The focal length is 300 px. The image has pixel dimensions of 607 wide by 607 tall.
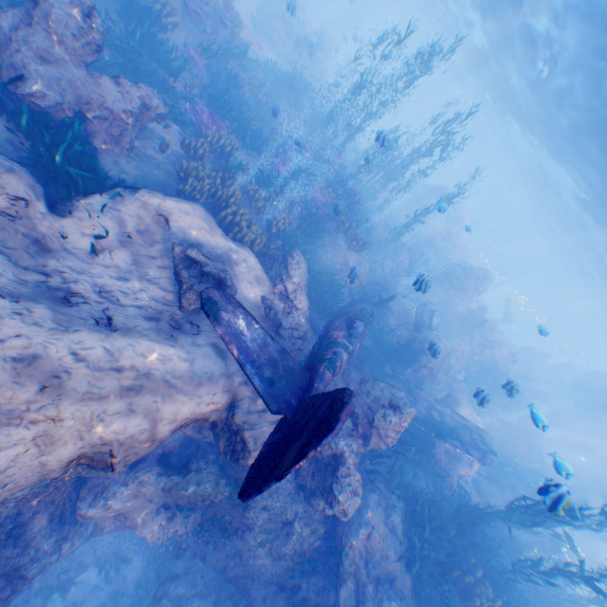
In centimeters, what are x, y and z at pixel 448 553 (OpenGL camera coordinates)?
(424, -732, -889)

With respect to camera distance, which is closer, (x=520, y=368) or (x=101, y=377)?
(x=101, y=377)

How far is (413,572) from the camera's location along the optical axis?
8.53 meters

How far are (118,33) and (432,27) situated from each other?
44.1m

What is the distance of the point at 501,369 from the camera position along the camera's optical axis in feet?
68.2

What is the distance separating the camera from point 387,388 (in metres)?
8.32

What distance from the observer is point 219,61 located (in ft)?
46.6

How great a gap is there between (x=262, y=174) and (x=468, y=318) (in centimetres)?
1795

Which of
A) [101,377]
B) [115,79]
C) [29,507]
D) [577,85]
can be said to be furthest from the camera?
[577,85]

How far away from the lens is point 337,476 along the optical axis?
6.86 meters

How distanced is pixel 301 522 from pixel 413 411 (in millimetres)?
4326

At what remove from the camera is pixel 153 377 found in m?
4.99

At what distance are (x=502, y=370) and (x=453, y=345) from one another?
7.35m

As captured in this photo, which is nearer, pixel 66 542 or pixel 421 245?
pixel 66 542

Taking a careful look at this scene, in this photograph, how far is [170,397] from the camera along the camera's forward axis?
5121 mm

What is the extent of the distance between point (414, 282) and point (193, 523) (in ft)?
31.0

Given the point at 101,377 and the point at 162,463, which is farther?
the point at 162,463

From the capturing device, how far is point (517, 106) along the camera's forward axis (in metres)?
26.2

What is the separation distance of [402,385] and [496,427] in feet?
42.6

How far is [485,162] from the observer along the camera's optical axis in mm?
65688

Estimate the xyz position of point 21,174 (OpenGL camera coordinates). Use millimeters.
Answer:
(-4579, 2101, -4926)

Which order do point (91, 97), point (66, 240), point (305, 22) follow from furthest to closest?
point (305, 22), point (91, 97), point (66, 240)

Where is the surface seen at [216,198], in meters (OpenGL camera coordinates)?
(-2.70, 3.26, -9.43)
